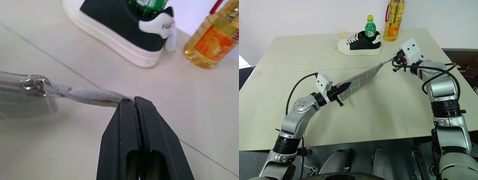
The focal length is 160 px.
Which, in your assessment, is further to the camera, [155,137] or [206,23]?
[206,23]

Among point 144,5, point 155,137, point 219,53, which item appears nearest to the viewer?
point 155,137

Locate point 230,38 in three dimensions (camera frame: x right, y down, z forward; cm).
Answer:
(24.8, -11.5, 35.0)

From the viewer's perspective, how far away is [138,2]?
0.907ft

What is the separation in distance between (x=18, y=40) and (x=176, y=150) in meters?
0.329

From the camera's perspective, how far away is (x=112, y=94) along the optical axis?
9.4 centimetres

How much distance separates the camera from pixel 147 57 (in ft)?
1.082

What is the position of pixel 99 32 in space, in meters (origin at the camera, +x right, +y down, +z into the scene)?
(-0.041, -0.117, 0.322)

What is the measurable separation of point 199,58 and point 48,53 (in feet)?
1.161

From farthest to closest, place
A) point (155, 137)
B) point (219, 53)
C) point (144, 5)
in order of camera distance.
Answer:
point (219, 53) → point (144, 5) → point (155, 137)

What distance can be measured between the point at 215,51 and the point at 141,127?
398 mm

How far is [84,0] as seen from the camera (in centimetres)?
31.5

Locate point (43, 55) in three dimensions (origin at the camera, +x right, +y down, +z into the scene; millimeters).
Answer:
(-138, -63, 280)

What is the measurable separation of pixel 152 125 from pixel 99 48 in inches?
11.59

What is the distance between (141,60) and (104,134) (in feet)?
0.910

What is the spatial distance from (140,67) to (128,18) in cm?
10.3

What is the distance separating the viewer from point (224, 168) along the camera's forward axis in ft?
0.811

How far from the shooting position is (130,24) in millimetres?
287

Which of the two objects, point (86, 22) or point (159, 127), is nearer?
point (159, 127)

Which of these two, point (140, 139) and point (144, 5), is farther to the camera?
point (144, 5)

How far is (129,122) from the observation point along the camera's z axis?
67 millimetres

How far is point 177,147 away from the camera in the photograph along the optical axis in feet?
0.199

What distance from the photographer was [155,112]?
7.4 cm
